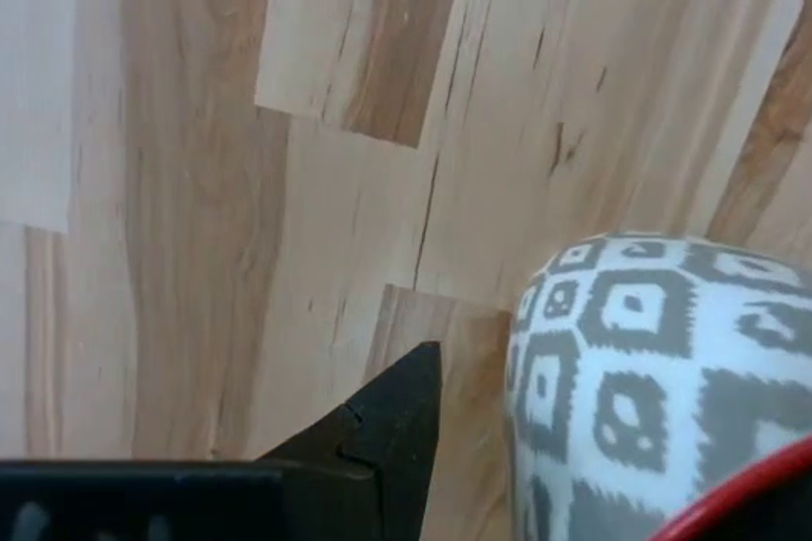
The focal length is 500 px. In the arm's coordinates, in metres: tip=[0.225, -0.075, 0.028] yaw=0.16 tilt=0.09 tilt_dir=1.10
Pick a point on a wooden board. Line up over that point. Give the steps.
Wooden board: pixel (350, 54)
Where the gripper would land: (516, 365)
Offset right in the picture ≈ -0.038 m
Offset up in the picture ≈ 0.069 m
Picture right, in the arm's axes = (cos(yaw), sin(yaw)) = (cos(0.16), sin(0.16)) = (0.987, 0.159)
Picture up, in the arm's axes = (-sin(yaw), cos(yaw)) = (-0.159, 0.987)
Move = offset right · picture right + offset up · picture up = -0.038 · (0.987, 0.159) + 0.069 · (-0.159, 0.987) = (-0.048, 0.062) m
Target = tip + move = (0.225, -0.075) + (-0.048, 0.062) = (0.177, -0.013) m
Distance to move = √((-0.048)² + 0.062²) = 0.078 m
Lined up to begin with (within 0.02 m)? 0.078 ≥ 0.02, so no
